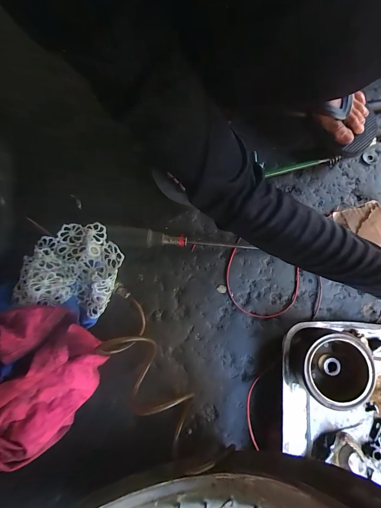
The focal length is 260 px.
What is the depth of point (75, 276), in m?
0.406
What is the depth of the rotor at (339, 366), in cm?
40.6
